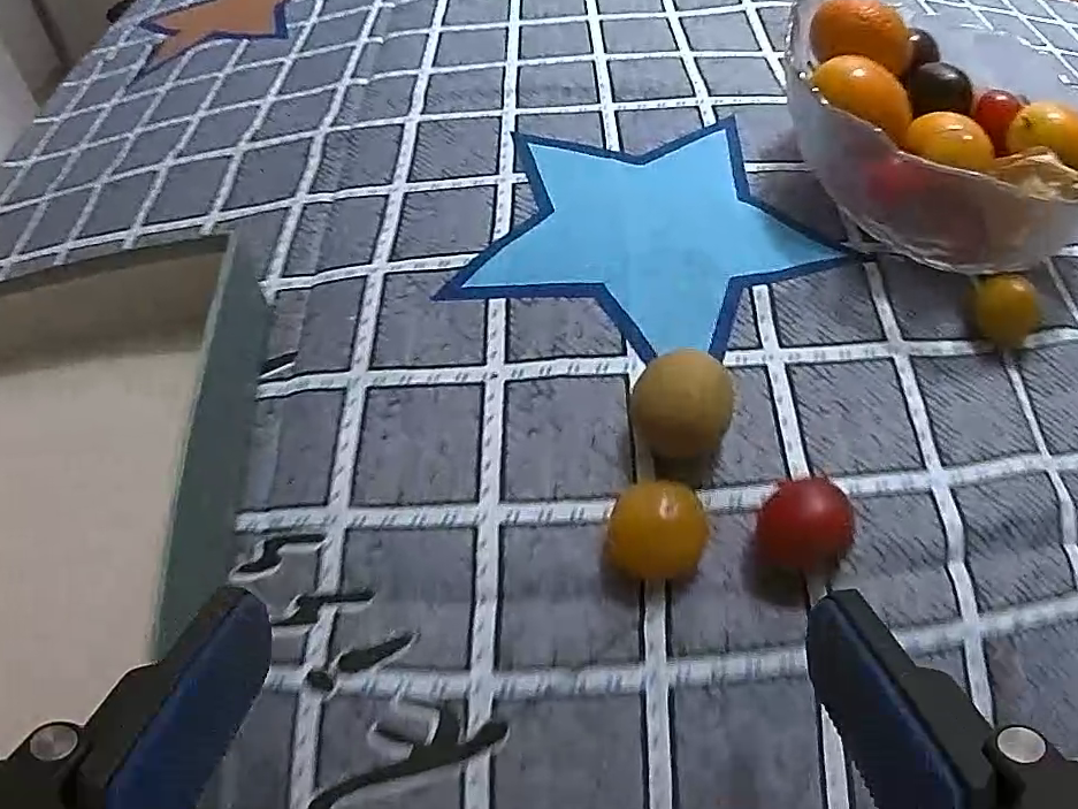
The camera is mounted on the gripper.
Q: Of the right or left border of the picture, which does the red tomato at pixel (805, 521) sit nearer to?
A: right
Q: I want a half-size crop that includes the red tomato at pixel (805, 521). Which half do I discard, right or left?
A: left
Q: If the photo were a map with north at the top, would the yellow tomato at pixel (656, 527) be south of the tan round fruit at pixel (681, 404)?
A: yes
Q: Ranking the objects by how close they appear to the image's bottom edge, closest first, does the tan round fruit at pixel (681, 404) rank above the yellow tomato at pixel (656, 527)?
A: no
